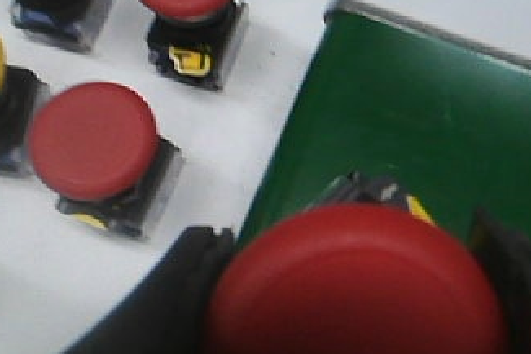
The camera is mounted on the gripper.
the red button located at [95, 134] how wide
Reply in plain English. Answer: The red button located at [95, 134]: about 0.038 metres.
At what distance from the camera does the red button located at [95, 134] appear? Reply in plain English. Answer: It's about 0.248 metres away.
